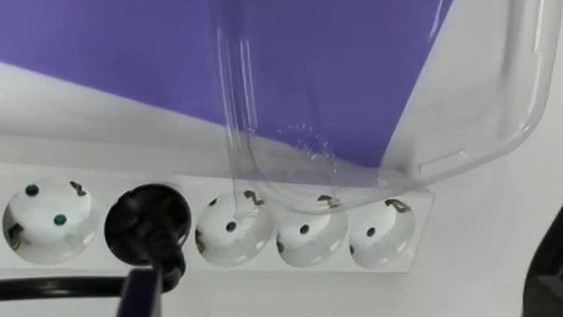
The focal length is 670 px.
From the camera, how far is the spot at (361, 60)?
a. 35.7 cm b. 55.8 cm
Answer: a.
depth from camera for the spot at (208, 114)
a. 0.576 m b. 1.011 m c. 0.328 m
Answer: c.
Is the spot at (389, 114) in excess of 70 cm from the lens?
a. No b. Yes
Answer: a.
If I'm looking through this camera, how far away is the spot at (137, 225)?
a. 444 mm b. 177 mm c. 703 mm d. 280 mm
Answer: d.
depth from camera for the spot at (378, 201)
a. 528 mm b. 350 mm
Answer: b.
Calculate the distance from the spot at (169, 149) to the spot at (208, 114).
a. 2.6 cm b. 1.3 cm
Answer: a.
